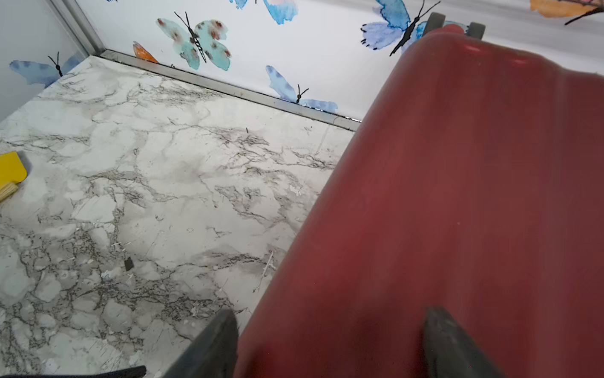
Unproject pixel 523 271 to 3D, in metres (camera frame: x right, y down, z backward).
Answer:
(0.084, 0.029, -0.105)

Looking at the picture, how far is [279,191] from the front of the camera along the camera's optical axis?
38.3cm

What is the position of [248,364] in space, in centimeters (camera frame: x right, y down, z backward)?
(-1.6, 5.0, -9.4)

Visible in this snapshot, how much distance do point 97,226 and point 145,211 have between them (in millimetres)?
55

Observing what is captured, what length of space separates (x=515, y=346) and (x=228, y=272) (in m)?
0.288

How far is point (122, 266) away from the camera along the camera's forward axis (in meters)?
0.347

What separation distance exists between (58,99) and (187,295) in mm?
402

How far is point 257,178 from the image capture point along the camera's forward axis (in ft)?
1.292

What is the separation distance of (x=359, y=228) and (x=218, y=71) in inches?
20.43

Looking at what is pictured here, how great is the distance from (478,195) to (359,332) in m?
0.073

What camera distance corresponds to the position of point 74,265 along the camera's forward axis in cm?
35.1

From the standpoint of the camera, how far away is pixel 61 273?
34.8cm

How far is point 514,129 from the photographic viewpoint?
0.431 ft

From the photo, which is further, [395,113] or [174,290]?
[174,290]

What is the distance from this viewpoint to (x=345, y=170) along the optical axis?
0.123 meters

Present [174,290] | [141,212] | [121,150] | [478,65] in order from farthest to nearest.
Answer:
[121,150], [141,212], [174,290], [478,65]

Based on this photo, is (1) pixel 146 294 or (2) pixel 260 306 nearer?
(2) pixel 260 306

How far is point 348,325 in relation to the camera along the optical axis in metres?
0.098

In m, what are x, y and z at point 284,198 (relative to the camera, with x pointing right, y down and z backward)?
(-0.021, 0.010, -0.379)

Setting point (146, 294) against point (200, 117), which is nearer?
point (146, 294)

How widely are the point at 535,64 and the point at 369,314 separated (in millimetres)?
162

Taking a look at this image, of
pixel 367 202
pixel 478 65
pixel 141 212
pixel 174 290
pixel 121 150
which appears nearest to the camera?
pixel 367 202

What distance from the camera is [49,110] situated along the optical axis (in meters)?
0.479
